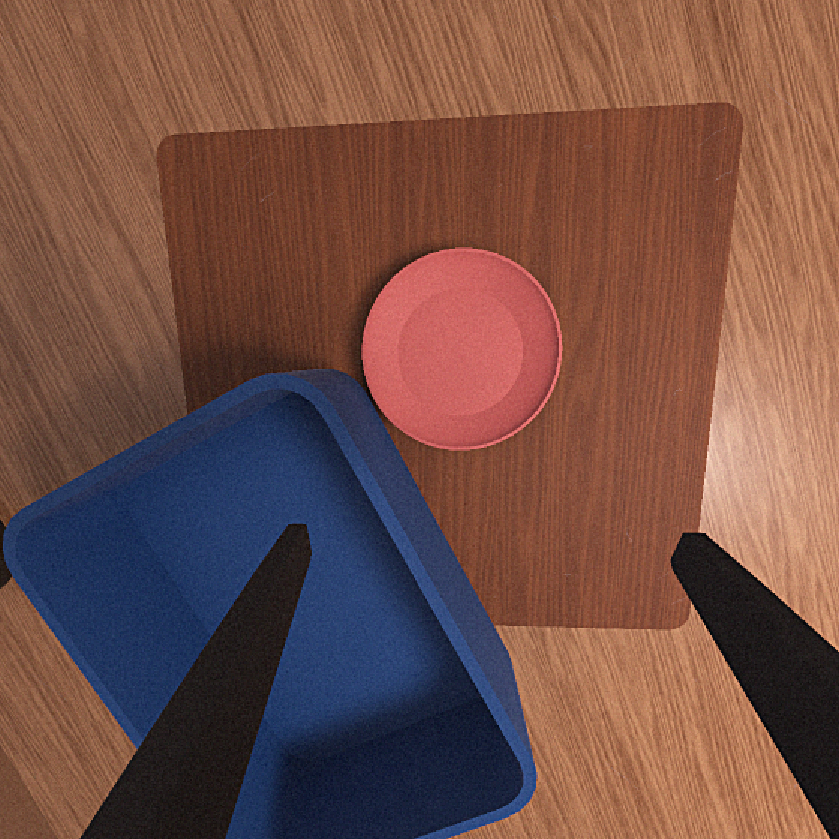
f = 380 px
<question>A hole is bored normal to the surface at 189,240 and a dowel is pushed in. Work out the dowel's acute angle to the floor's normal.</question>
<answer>0 degrees</answer>
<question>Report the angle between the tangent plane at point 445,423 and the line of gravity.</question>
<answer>66 degrees</answer>
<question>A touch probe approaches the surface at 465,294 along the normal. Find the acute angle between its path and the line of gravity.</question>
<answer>3 degrees</answer>
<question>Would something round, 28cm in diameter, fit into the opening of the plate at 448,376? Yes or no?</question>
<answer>no</answer>
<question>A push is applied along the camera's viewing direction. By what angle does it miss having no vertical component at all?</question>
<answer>80 degrees</answer>
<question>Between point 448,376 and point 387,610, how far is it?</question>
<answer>19cm</answer>
